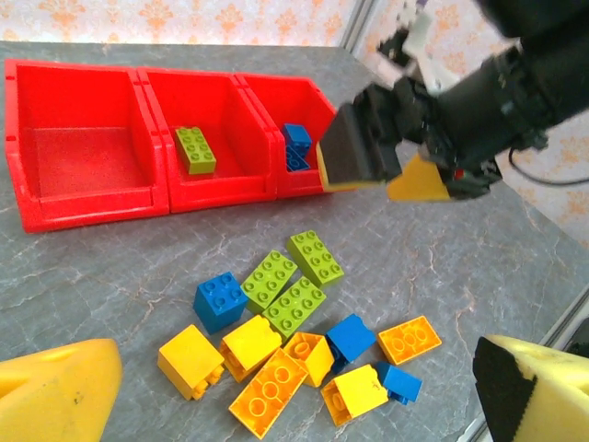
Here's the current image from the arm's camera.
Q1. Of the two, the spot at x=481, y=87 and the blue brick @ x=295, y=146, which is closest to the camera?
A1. The spot at x=481, y=87.

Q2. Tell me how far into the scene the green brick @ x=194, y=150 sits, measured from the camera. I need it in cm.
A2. Around 43.4 cm.

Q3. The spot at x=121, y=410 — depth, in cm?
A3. Around 26.0 cm.

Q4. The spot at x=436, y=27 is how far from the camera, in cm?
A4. Around 75.6 cm.

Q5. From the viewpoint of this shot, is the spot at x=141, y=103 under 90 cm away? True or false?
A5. True.

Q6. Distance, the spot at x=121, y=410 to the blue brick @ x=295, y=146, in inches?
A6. Around 14.0 in.

